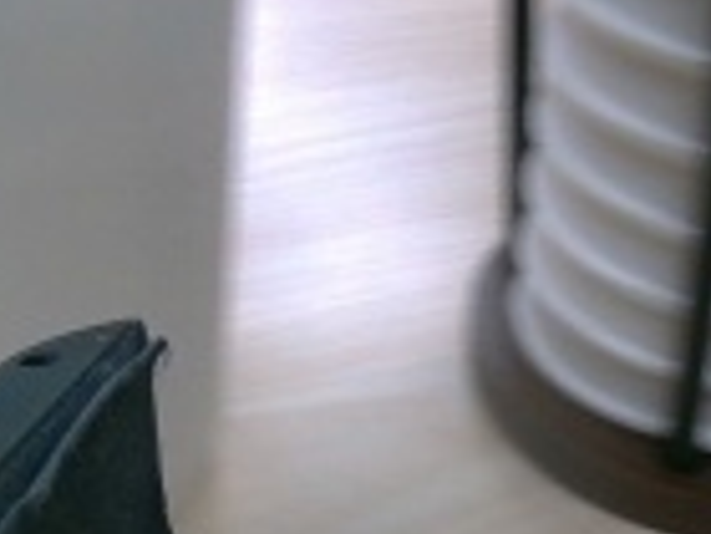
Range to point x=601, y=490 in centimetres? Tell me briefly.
It's roughly 19.5cm from the lens.
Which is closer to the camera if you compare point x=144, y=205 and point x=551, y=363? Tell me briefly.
It's point x=144, y=205.
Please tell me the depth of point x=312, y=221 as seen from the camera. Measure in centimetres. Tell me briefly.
28.1cm or so.
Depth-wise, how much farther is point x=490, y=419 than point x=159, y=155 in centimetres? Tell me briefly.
About 6.3cm.
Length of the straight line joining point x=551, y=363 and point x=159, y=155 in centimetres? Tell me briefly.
About 8.8cm apart.
